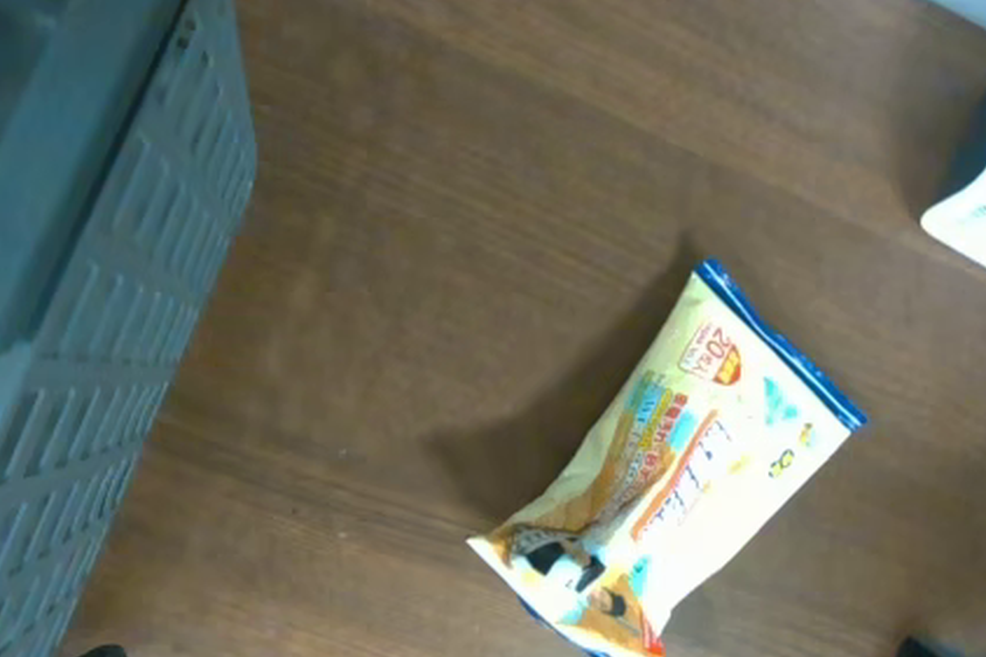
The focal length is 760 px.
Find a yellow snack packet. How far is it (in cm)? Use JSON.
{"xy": [727, 422], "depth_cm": 41.4}
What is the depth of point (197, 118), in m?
0.239
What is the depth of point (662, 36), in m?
0.445
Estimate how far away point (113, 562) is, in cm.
40.2
